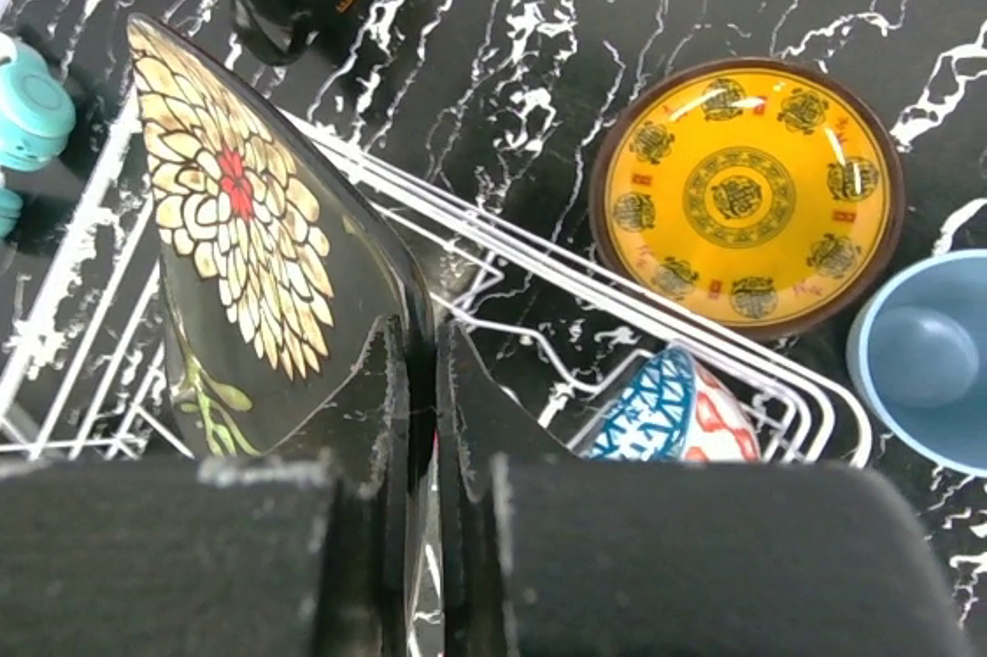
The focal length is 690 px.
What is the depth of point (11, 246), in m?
0.60
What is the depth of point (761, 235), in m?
0.36
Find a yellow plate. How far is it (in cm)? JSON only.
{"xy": [747, 193], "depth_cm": 36.5}
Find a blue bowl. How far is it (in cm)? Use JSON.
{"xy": [919, 337], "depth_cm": 32.9}
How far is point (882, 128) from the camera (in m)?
0.33
